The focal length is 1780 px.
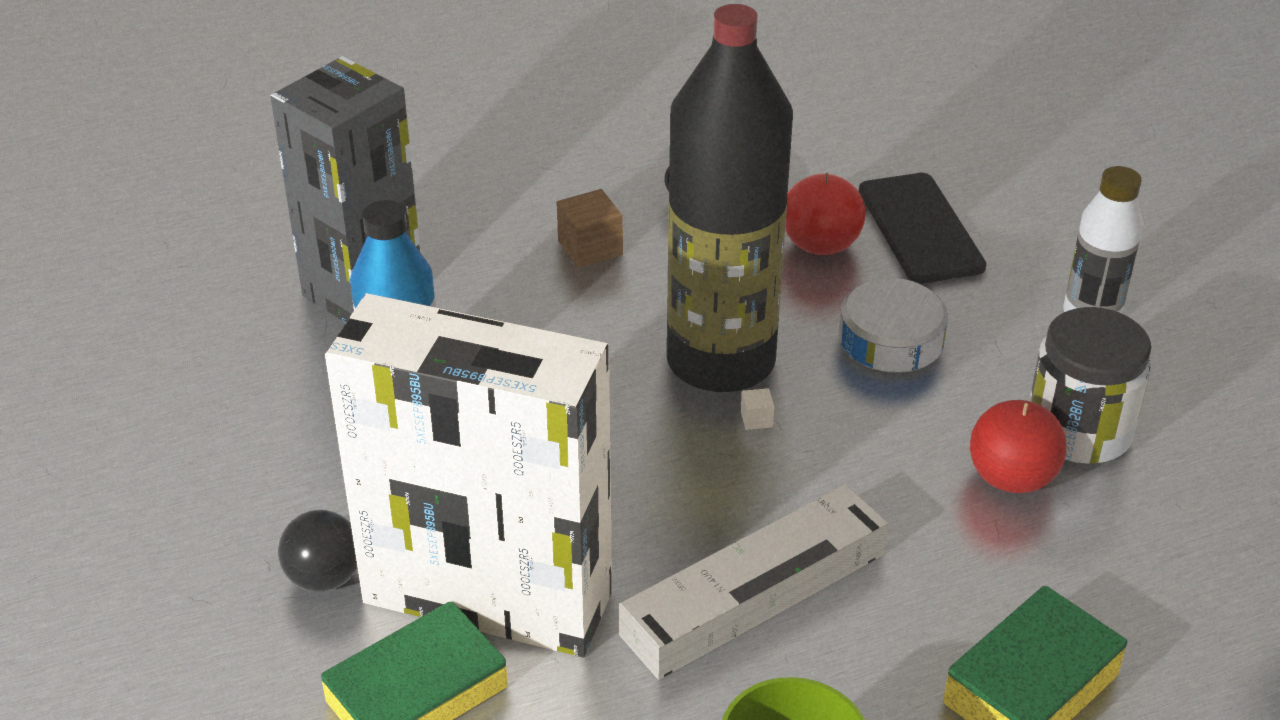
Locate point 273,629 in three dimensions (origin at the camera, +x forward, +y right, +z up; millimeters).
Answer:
(1216, -250, -184)

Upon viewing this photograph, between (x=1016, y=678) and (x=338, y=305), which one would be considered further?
(x=338, y=305)

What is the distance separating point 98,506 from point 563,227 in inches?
17.77

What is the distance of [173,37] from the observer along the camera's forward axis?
1.790 metres

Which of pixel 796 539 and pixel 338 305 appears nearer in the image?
pixel 796 539

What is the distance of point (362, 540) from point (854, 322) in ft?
1.450

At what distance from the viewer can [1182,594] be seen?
124.1 cm

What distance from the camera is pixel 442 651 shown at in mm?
1166

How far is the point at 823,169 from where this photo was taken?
1.621 meters

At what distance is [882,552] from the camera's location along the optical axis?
4.145 ft

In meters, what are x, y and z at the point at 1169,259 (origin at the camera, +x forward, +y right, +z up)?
(1.523, 0.453, 0.086)

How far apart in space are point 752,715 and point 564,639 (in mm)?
163

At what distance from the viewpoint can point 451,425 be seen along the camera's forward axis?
1088 mm

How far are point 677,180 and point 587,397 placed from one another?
278 millimetres

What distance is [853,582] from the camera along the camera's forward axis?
4.096 ft

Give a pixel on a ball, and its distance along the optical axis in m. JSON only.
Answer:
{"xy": [318, 551], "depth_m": 1.204}

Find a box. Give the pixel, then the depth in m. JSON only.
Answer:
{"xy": [340, 170], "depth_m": 1.346}

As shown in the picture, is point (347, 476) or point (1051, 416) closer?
point (347, 476)

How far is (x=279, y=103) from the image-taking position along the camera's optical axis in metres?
1.350
